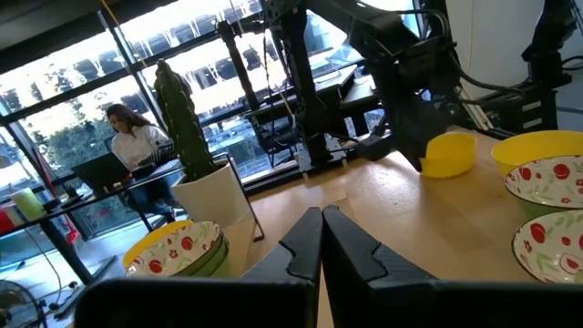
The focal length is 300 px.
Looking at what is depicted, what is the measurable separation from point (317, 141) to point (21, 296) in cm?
254.1

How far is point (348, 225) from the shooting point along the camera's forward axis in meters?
0.085

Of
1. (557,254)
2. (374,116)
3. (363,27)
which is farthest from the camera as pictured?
(374,116)

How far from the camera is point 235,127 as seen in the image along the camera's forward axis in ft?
11.049

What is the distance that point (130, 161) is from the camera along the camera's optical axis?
7.679ft

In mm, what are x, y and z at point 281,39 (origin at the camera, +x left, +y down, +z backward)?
(28, -290, -670)

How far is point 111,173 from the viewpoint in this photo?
6.901 feet

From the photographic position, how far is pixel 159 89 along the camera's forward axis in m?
0.552

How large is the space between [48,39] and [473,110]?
12.947ft

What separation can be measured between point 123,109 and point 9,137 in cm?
179.5

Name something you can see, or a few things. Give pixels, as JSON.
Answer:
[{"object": "bowl", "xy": [449, 155]}]

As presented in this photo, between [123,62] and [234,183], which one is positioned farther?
[123,62]

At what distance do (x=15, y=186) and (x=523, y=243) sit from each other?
4463 mm

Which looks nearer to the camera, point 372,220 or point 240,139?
point 372,220

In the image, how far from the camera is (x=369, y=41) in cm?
47.2

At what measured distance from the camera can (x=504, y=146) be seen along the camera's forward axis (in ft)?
1.562

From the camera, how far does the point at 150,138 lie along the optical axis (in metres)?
2.429

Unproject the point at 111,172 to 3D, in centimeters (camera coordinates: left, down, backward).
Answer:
(131.2, 4.1, -210.2)
